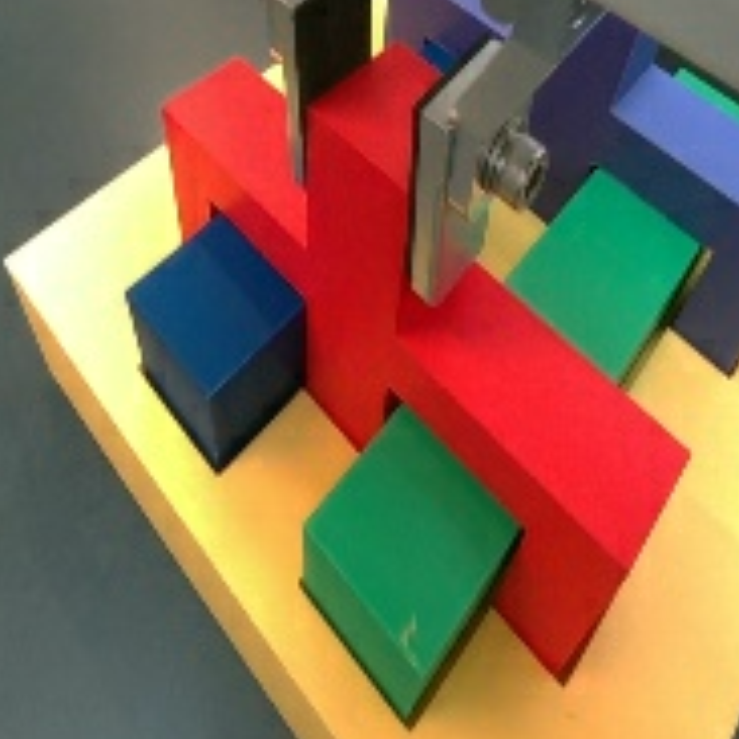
is the spot at [426, 179] nearer to camera compared to the spot at [321, 531]
Return a boolean. true
What's the z-distance of the spot at [14, 321] from the camera (m)? A rough figure will do. Reply in plain English. Roughly 0.26 meters.
Distance of the spot at [397, 692] from the lens (m)? A rough figure will do. Reply in plain English. The camera is 0.15 meters from the spot at [397, 692].
What's the depth to the spot at [321, 244] (m)? A rough figure will do. Reply in plain English. About 0.15 meters from the camera.
How far do you reckon the spot at [397, 692] is from the spot at [426, 179] (m)? A rough figure will do. Reply in plain English. Estimated: 0.09 meters.
